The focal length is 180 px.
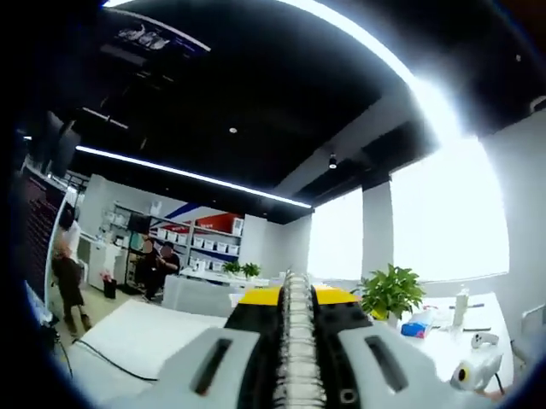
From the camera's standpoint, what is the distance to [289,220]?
5.713m

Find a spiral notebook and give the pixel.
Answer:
(296, 363)

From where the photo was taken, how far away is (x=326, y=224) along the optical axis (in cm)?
387.0

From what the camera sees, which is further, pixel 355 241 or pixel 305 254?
pixel 305 254

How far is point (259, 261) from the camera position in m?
5.133

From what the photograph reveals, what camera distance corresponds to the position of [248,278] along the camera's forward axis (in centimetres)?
310.5

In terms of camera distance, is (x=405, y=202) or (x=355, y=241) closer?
(x=405, y=202)

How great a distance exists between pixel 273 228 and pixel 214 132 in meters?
3.743

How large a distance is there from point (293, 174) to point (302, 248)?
6.778ft

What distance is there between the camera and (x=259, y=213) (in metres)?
5.584

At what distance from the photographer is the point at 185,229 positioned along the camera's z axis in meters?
4.622

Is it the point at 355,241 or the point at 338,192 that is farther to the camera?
the point at 338,192

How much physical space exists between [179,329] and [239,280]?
8.290 feet

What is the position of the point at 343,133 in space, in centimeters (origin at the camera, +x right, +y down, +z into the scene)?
(94.0, -97.3, 217.6)

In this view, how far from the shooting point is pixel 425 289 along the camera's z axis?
1447 millimetres

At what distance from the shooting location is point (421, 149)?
1930 mm

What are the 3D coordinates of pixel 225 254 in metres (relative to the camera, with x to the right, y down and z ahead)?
(-1.370, 1.382, 4.845)

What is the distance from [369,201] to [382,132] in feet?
4.194
